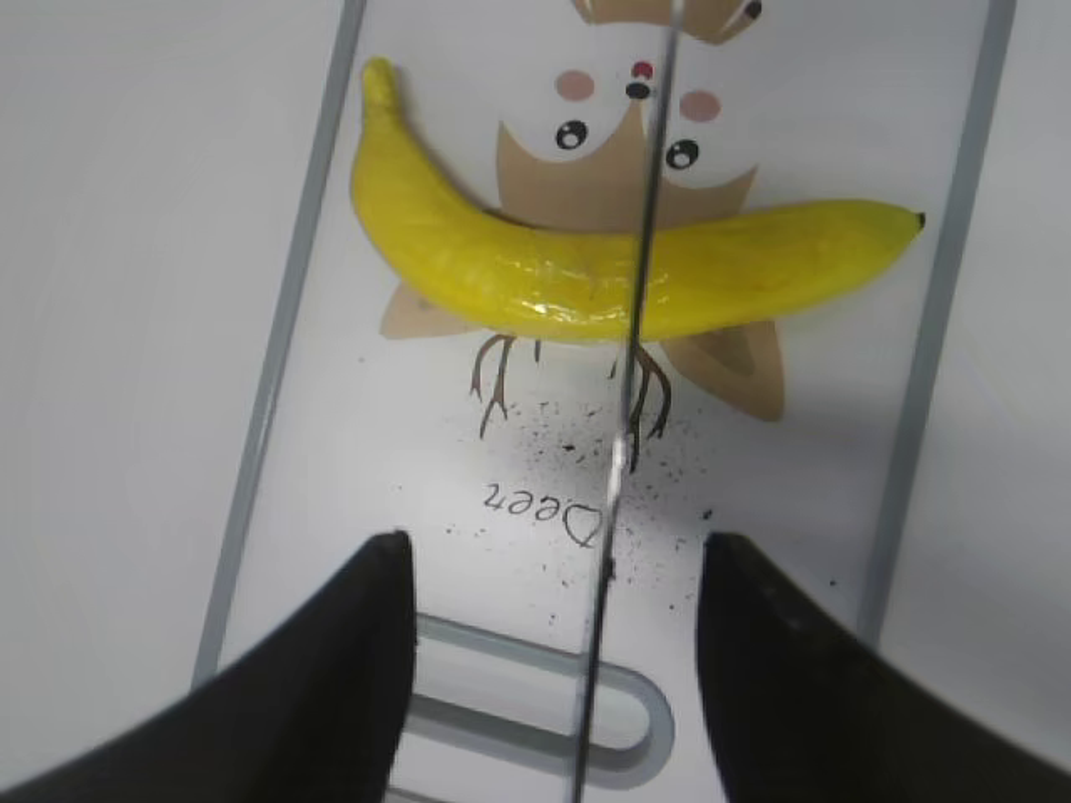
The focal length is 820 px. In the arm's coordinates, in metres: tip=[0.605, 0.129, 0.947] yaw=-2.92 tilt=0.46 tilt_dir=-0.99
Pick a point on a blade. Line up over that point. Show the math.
Blade: pixel (656, 143)
Where the gripper would land: (628, 504)
Error right in the picture ≈ 0.009 m
Error up in the picture ≈ 0.122 m
Picture right, in the arm's axes = (cos(yaw), sin(yaw)) = (cos(-2.92), sin(-2.92)) = (-0.976, -0.220)
Picture up, in the arm's axes = (-sin(yaw), cos(yaw)) = (0.220, -0.976)
Move = error right * picture right + error up * picture up = 0.009 * (-0.976, -0.220) + 0.122 * (0.220, -0.976) = (0.018, -0.121) m
New position = tip + move = (0.605, 0.129) + (0.018, -0.121) = (0.623, 0.008) m
Distance to move = sqrt(0.018^2 + (-0.121)^2) = 0.122 m
Lined up before the move (within 0.02 m)? 0.122 >= 0.02, so no
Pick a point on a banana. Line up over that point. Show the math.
Banana: pixel (760, 266)
Where the gripper would land: (628, 504)
Error right in the picture ≈ 0.040 m
Error up in the picture ≈ 0.074 m
Picture right, in the arm's axes = (cos(yaw), sin(yaw)) = (cos(-2.92), sin(-2.92)) = (-0.976, -0.220)
Picture up, in the arm's axes = (-sin(yaw), cos(yaw)) = (0.220, -0.976)
Move = error right * picture right + error up * picture up = 0.040 * (-0.976, -0.220) + 0.074 * (0.220, -0.976) = (-0.023, -0.081) m
New position = tip + move = (0.605, 0.129) + (-0.023, -0.081) = (0.582, 0.048) m
Distance to move = sqrt((-0.023)^2 + (-0.081)^2) = 0.084 m
Lined up before the move (within 0.02 m)? 0.084 >= 0.02, so no
